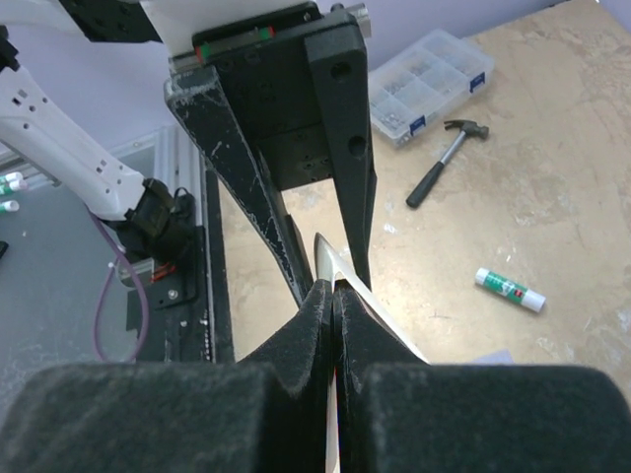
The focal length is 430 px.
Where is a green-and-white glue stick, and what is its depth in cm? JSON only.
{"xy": [493, 281], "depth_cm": 51.0}
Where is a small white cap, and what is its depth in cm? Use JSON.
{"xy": [533, 300], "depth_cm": 48.7}
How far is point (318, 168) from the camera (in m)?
0.218
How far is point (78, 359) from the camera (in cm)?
62.2
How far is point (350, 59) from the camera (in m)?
0.152
